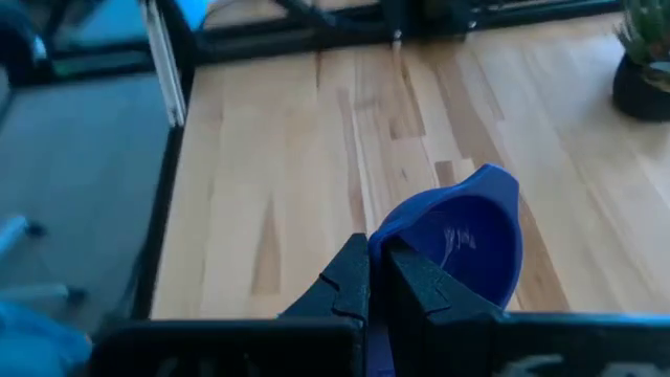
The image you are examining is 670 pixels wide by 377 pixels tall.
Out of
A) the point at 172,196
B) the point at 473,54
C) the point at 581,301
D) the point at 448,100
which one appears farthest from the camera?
the point at 473,54

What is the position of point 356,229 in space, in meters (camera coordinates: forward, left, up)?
(0.367, -0.016, -0.043)

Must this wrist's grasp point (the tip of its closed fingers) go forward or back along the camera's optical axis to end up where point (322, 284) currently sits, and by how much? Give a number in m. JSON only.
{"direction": "back", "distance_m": 0.039}

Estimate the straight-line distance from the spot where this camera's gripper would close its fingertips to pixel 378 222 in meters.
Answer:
0.262

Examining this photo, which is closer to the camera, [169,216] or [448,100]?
[169,216]

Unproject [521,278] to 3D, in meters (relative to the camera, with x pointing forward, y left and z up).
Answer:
(0.326, -0.175, -0.086)

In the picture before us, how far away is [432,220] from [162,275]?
1.114 feet

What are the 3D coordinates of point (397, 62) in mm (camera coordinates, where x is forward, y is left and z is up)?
(490, -81, 185)

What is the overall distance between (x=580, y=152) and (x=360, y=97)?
0.898 feet

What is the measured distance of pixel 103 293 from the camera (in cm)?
35.3

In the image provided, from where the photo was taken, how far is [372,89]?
46.9 centimetres

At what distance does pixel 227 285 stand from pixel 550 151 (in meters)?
0.391

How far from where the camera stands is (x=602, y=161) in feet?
1.247

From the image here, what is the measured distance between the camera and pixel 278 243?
0.368 meters

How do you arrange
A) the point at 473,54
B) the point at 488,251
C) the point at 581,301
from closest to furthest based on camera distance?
the point at 488,251 → the point at 581,301 → the point at 473,54

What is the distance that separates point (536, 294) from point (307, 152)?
290 mm

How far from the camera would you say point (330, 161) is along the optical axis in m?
0.415

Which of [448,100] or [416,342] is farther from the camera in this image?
[448,100]

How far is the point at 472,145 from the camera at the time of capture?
0.408 metres

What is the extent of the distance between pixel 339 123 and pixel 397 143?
0.082 metres

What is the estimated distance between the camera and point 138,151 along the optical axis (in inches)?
17.77

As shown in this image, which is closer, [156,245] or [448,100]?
[156,245]

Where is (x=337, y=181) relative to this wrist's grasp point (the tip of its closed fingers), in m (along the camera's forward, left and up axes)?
(0.291, 0.015, 0.028)

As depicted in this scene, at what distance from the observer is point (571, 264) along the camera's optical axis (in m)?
0.328

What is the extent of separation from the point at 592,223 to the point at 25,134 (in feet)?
2.452

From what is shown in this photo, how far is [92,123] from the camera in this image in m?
0.489

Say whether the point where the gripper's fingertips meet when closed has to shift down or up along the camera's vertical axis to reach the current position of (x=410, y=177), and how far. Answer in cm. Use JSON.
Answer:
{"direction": "up", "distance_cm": 3.3}
